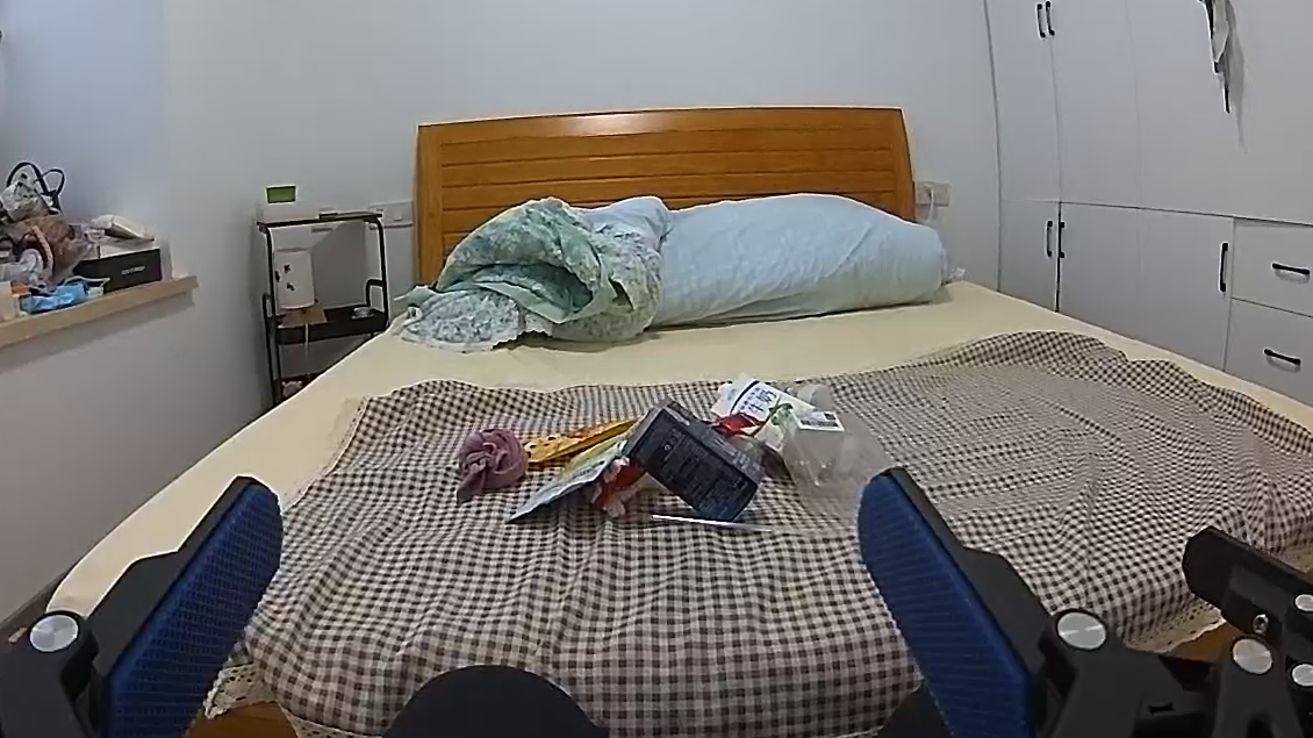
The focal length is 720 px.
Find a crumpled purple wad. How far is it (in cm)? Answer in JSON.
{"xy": [486, 458], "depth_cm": 80.8}
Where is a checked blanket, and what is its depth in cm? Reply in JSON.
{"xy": [578, 594], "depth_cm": 55.4}
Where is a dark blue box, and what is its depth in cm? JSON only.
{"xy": [694, 458], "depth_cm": 65.8}
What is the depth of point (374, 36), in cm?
241.5
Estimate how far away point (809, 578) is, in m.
0.558
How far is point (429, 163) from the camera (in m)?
2.414
